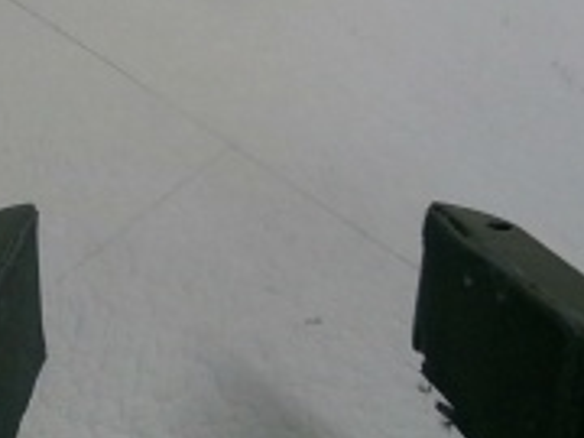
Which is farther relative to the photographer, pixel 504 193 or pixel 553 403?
pixel 504 193

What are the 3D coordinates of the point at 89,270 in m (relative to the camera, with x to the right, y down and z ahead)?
(-0.045, 0.011, 0.150)

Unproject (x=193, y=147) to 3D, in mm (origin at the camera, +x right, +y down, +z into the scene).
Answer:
(-25, -18, 177)

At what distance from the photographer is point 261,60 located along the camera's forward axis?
20.2 centimetres

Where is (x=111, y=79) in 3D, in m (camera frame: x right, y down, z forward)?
(-0.050, -0.039, 0.190)

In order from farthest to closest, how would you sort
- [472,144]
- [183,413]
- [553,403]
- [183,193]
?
[472,144] → [183,193] → [183,413] → [553,403]

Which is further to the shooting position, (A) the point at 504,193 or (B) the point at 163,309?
(A) the point at 504,193

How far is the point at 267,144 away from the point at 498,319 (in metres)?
0.104

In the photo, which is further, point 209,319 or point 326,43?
point 326,43

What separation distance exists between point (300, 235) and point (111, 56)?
0.079m

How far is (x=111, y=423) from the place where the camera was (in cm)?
13.0

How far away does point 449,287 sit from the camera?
0.319ft

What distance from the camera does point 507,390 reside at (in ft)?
0.279

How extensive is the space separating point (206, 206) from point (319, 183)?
2.8 cm

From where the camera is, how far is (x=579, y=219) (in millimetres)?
177

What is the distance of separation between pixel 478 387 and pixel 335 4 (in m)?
0.156

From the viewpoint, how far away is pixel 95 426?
0.129 metres

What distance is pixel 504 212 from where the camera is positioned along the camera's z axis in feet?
0.576

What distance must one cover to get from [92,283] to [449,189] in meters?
0.088

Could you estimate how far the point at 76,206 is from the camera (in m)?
0.161

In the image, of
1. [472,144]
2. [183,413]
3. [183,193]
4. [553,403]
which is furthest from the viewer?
[472,144]

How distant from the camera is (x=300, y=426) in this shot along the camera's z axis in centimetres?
13.5

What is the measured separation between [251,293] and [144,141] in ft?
0.171
